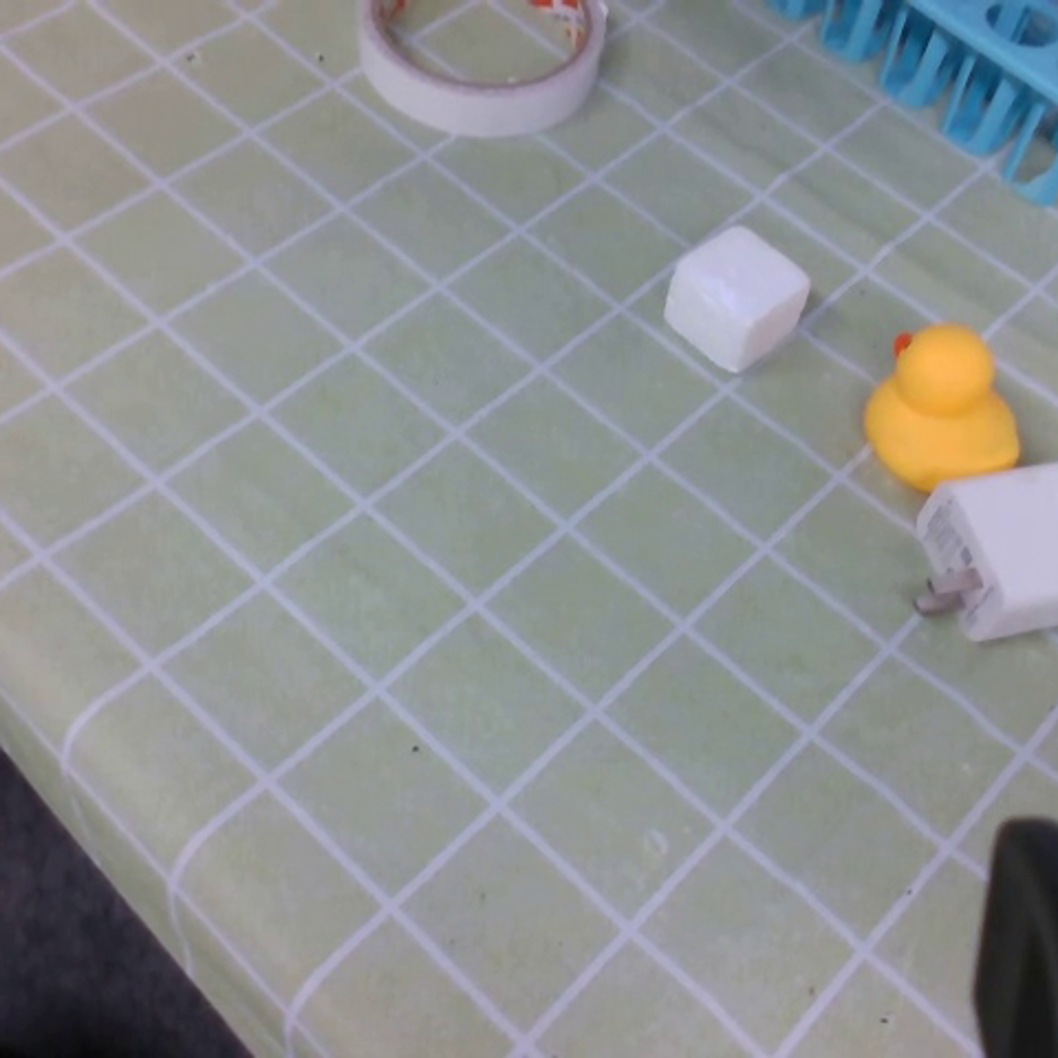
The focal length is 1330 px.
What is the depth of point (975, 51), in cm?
51.7
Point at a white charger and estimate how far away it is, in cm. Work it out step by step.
Location: (1034, 549)
Edge pixels: (1015, 471), (1046, 626)
Size in the image = √((1046 - 1015)² + (626 - 471)²) = 158 px
Physical size ≈ 4.9 cm
Depth = focal length · physical size / size in the image = 1330 · 4.9 / 158 = 41.2 cm
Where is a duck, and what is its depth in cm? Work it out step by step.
Location: (942, 424)
Edge pixels: (913, 333), (955, 479)
Size in the image = √((955 - 913)² + (479 - 333)²) = 152 px
Physical size ≈ 4.9 cm
Depth = focal length · physical size / size in the image = 1330 · 4.9 / 152 = 42.9 cm
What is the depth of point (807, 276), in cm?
49.9
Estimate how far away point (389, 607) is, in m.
0.403
